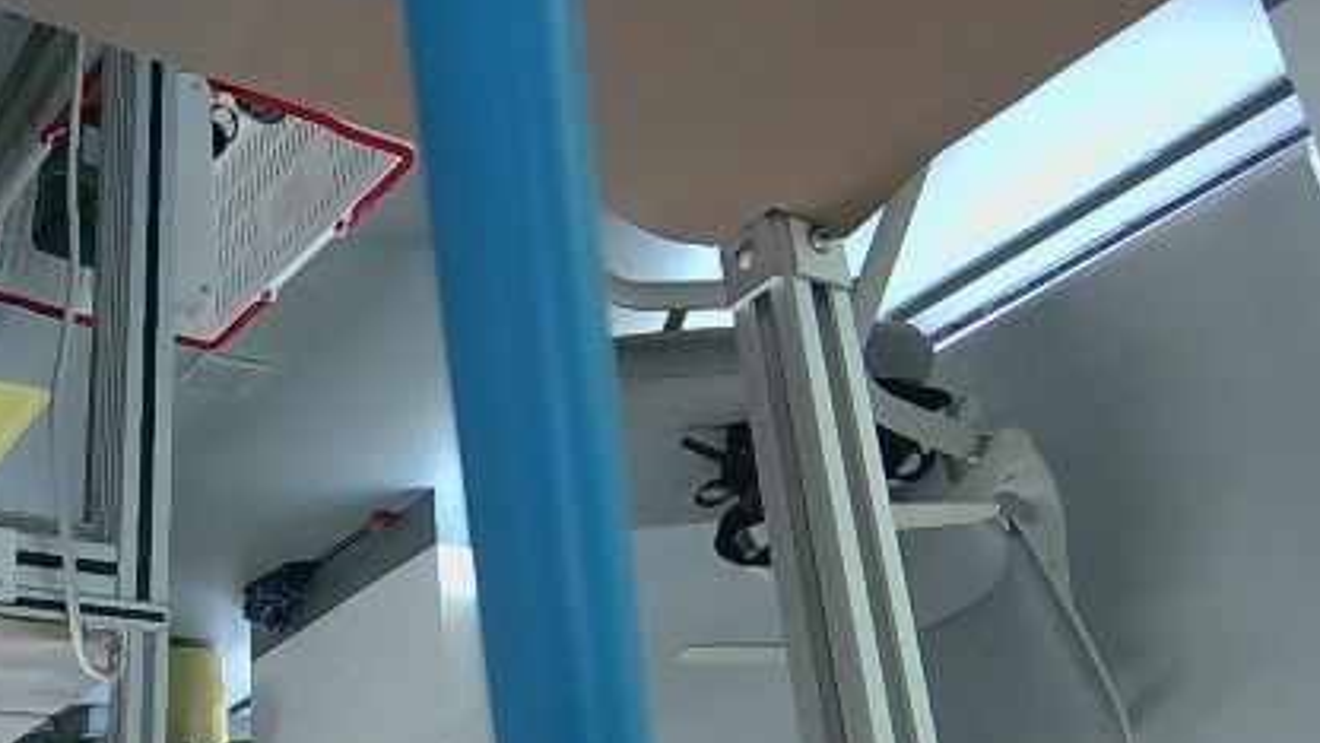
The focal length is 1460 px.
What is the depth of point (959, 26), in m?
0.438
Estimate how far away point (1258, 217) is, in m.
1.722
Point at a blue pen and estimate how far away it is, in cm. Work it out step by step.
Pixel: (537, 366)
Opposite edges: (467, 498), (622, 483)
Apparent size = sqrt((622 - 467)^2 + (498 - 483)^2) = 156 px
True size ≈ 1.2 cm
Depth = focal length * true size / apparent size = 1460 * 1.2 / 156 = 11.2 cm
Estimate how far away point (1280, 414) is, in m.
1.657
